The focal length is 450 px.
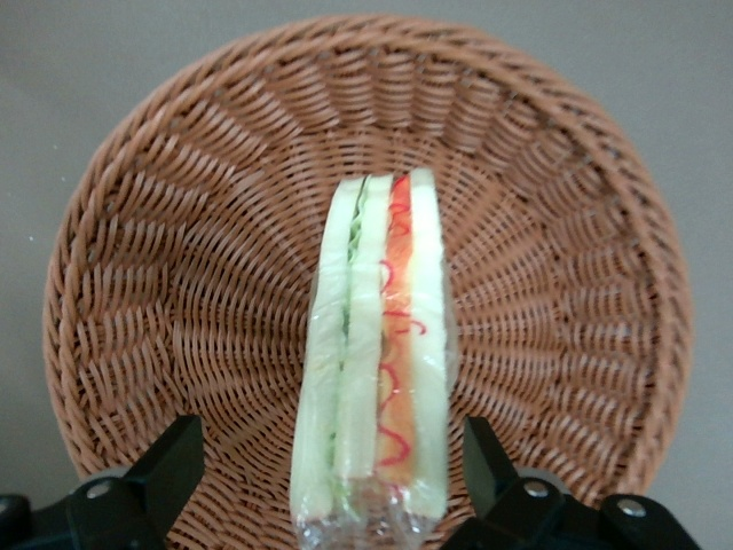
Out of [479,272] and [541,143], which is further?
[479,272]

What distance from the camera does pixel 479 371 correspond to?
244 mm

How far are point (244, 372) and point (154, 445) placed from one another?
0.118 meters

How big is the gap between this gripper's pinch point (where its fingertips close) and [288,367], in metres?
0.088

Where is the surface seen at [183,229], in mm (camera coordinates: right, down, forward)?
(-98, -27, 234)

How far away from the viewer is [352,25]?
0.182 meters

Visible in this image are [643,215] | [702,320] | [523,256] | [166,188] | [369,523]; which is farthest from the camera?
[702,320]

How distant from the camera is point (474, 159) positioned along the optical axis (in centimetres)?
23.0

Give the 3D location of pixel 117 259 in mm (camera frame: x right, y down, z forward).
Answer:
(-121, -10, 211)

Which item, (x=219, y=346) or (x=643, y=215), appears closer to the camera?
(x=643, y=215)

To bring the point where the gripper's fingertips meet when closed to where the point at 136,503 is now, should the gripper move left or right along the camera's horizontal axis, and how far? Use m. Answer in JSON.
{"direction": "left", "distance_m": 0.042}

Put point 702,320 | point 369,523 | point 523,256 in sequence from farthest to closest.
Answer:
point 702,320 > point 523,256 > point 369,523

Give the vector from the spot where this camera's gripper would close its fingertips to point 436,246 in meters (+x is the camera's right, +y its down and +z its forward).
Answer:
(0.039, -0.066, 0.013)

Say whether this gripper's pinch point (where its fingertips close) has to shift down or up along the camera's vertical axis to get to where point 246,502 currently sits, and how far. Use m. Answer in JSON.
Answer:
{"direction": "down", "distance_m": 0.072}

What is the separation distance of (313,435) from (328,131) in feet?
0.509

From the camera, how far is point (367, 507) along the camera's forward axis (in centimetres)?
12.9

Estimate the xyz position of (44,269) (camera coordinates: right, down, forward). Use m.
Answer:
(-0.185, -0.006, 0.251)

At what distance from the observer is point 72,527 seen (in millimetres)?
93

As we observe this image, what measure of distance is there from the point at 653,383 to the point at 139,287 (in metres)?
0.251

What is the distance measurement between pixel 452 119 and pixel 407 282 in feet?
0.316

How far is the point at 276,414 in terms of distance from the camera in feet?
0.810

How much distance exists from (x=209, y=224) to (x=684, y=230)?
26.5 cm

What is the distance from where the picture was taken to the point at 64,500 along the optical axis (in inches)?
4.10

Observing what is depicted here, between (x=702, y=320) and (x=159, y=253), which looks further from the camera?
(x=702, y=320)

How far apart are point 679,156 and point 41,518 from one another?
0.312 m

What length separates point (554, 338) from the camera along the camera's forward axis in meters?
0.241

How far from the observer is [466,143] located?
22.4 cm
